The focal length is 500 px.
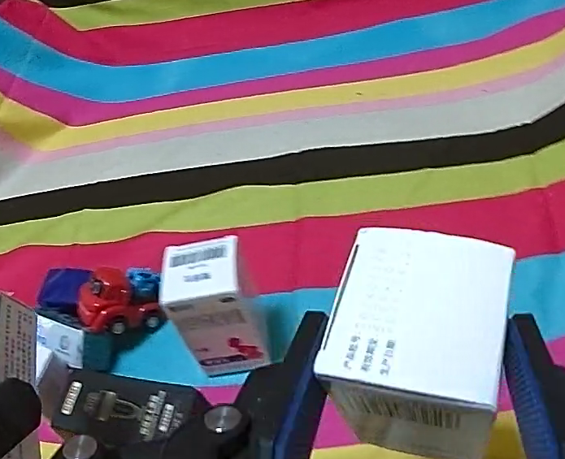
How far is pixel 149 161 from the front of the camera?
0.471 metres

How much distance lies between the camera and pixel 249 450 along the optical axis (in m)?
0.079

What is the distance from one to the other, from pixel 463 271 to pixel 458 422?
0.110ft

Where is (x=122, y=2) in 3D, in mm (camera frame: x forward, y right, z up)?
(634, -244, 305)

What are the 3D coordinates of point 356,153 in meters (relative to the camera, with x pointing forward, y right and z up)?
(0.413, 0.061, 0.064)

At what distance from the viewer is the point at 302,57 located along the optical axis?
56.9 centimetres

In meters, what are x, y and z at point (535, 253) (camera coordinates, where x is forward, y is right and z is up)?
(0.292, 0.160, -0.017)

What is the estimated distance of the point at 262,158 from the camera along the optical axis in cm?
43.3

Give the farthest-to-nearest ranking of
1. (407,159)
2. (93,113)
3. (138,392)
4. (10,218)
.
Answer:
(93,113)
(10,218)
(407,159)
(138,392)

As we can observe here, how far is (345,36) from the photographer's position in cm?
57.4

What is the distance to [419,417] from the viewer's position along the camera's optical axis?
0.332 feet

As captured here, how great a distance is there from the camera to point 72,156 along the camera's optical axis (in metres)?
0.518

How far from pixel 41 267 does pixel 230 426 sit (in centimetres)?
36.1

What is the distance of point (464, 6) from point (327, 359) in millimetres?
571

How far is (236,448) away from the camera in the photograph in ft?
0.260

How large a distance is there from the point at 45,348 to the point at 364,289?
0.232 m

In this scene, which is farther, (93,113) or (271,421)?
(93,113)

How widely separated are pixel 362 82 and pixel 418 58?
0.235 ft

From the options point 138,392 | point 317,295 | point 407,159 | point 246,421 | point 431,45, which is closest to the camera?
point 246,421

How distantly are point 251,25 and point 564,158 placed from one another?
1.428 ft

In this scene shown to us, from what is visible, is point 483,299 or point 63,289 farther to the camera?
point 63,289

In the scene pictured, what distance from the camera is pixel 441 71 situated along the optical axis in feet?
1.605
